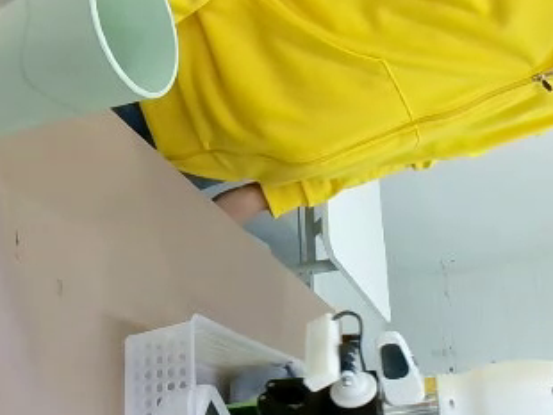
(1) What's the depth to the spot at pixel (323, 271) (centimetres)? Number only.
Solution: 152.0
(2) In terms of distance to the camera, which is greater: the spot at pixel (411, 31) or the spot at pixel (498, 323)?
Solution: spot at pixel (498, 323)
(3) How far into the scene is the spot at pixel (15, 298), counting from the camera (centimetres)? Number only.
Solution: 42.7
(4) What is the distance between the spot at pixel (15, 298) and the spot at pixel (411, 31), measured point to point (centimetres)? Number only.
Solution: 45.5
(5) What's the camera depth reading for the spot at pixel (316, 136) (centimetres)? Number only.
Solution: 73.9
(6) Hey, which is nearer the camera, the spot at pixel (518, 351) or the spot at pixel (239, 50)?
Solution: spot at pixel (239, 50)
